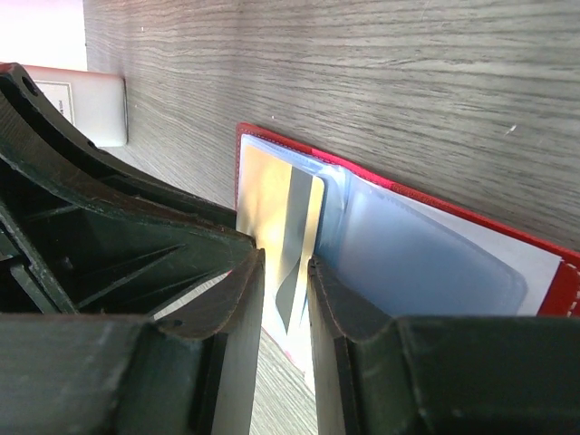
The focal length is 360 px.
Q: Compared with the surface at (428, 257), is the surface at (327, 166) closer to the camera?
A: no
Q: If you measured straight from the surface at (92, 288) to the surface at (327, 166) with a ruler, what would you get (cm)?
A: 10.3 cm
Q: How far back from the lens is the surface at (370, 156) (cm)?
A: 12.5 cm
